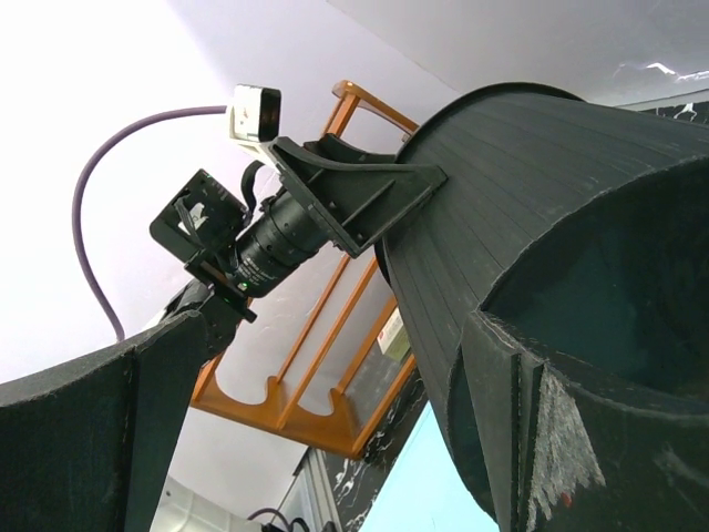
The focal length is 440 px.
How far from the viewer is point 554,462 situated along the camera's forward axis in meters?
0.084

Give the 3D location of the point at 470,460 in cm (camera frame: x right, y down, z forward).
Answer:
(4.8, 8.0, 18.2)

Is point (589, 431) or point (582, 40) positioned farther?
point (582, 40)

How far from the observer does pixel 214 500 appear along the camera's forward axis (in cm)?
89.8

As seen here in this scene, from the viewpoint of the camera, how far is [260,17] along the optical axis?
70.3cm

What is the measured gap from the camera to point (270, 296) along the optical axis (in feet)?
2.694

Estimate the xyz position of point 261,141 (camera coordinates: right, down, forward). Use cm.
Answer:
(-7.4, -10.2, 34.6)

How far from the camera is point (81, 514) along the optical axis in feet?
0.259

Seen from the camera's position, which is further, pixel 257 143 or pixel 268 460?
pixel 268 460

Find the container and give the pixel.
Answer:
(499, 188)

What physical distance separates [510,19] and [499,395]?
56.1 cm

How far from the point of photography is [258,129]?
0.339 metres

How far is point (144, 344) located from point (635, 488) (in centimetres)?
10.2

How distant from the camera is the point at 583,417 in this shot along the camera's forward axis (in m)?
0.074

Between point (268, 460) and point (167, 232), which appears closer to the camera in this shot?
point (167, 232)

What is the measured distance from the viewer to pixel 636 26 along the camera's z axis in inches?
17.25

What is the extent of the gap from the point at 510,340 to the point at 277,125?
1.009 feet

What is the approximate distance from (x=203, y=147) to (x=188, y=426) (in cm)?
52.7
